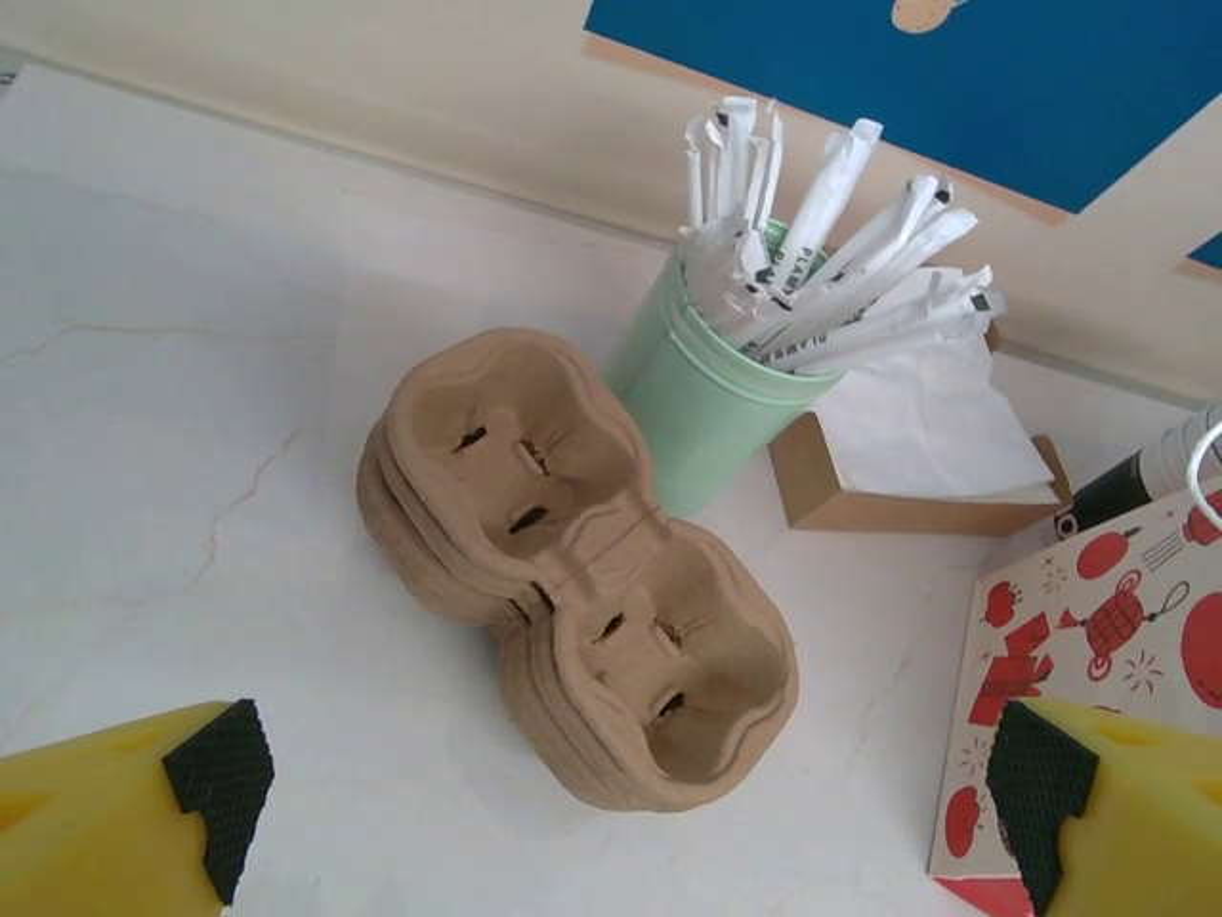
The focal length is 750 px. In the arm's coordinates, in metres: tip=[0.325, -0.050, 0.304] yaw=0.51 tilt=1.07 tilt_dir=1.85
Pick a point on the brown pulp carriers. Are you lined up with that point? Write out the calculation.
Brown pulp carriers: at (573, 574)
Where the gripper would land, going straight down: (374, 879)
Gap right in the image ≈ 0.053 m
Gap up in the image ≈ 0.108 m
Image right, in the arm's axes = (cos(yaw), sin(yaw)) = (cos(0.51), sin(0.51)) = (0.873, 0.488)
Image up, in the arm's axes = (-sin(yaw), cos(yaw)) = (-0.488, 0.873)
Move = gap right × image right + gap up × image up = 0.053 × (0.873, 0.488) + 0.108 × (-0.488, 0.873) = (-0.006, 0.120) m
Target = tip + move = (0.325, -0.050) + (-0.006, 0.120) = (0.319, 0.070) m
Distance to move = √((-0.006)² + 0.120²) = 0.120 m
Lined up (within 0.02 m)? 0.120 ≥ 0.02, so no
